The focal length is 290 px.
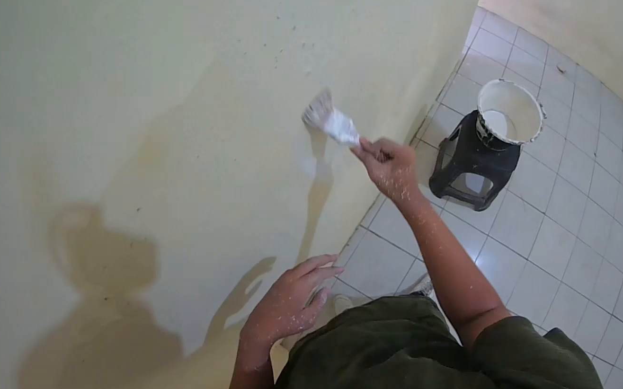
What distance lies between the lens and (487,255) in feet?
4.242

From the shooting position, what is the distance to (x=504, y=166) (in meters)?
1.051

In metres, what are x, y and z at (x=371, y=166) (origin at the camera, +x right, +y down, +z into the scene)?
(0.096, -0.046, 0.463)

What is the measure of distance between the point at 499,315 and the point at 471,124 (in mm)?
951

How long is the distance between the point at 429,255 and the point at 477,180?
127.0 centimetres

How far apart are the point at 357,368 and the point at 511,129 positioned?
115.0 centimetres

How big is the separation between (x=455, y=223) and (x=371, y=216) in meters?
0.461

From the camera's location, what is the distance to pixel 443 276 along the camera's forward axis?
1.306 ft

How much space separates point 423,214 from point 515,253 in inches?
49.89

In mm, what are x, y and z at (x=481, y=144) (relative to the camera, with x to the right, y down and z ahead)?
(695, -210, 1043)

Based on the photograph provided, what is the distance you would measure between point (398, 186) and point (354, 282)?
3.574 ft

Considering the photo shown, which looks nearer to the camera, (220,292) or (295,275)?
(295,275)

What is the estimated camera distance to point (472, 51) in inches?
62.77

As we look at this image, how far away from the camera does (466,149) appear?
109.8 cm

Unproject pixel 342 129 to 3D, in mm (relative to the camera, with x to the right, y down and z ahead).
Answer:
(48, -103, 453)

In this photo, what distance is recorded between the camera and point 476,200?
4.288ft

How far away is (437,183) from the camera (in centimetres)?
143.3

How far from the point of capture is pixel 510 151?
1012 millimetres

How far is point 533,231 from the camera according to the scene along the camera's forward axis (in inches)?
50.07
